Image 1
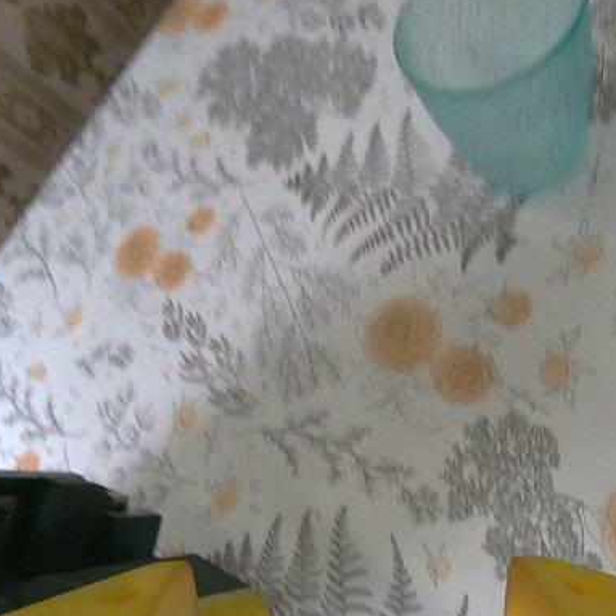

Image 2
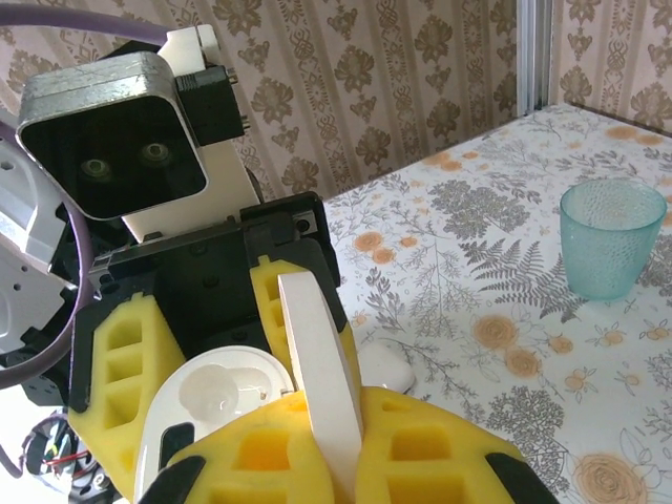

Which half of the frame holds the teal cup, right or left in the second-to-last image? right
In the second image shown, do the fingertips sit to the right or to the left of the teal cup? left
